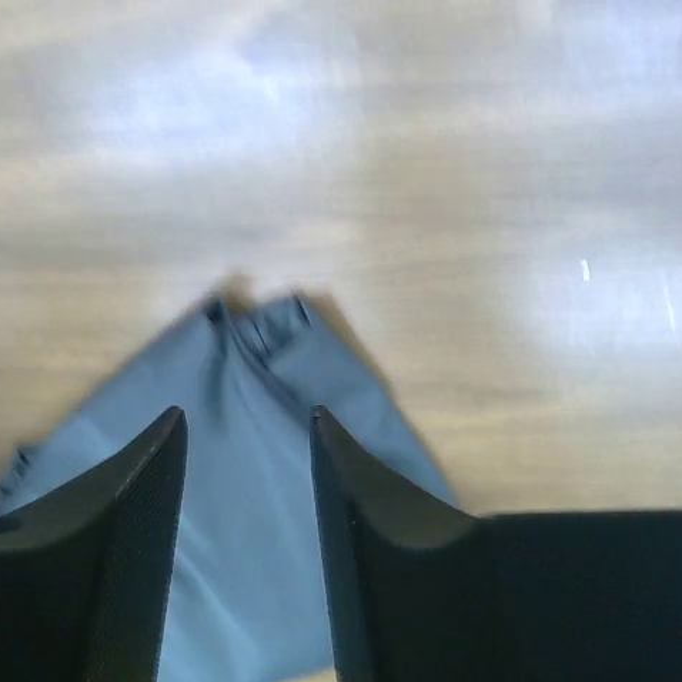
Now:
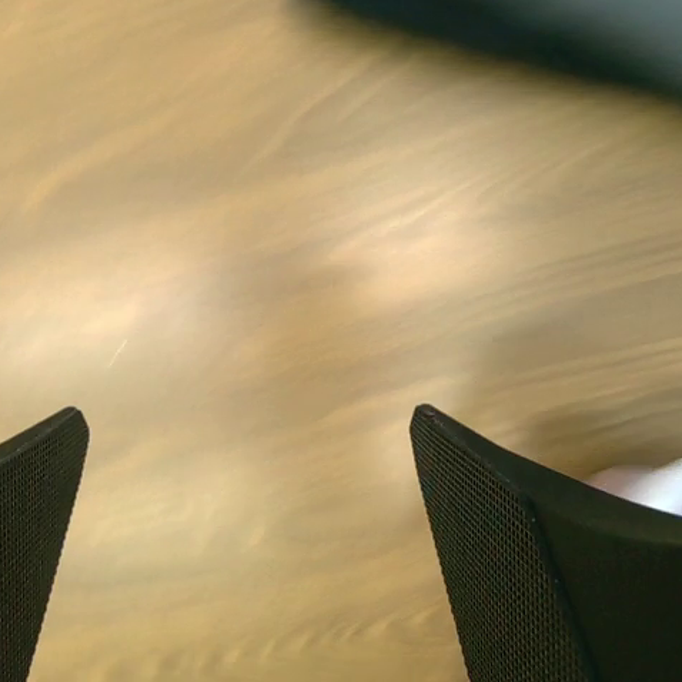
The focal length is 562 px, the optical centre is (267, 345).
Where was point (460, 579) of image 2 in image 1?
on the gripper
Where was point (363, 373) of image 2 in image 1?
out of view
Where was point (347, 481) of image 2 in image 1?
out of view
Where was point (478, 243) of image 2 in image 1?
out of view
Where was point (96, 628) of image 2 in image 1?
hidden
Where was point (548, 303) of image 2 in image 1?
out of view
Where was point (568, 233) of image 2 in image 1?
out of view
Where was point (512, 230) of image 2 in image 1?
out of view
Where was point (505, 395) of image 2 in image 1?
out of view
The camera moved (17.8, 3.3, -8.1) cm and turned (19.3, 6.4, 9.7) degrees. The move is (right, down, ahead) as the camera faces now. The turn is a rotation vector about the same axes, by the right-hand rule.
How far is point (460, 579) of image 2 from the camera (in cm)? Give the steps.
Same point in image 1: it moves with the camera, so can't triangulate
Estimated depth ~ 11.3 cm
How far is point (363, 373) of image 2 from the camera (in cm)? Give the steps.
Same point in image 1: out of view, so can't triangulate
Estimated depth ~ 29.4 cm
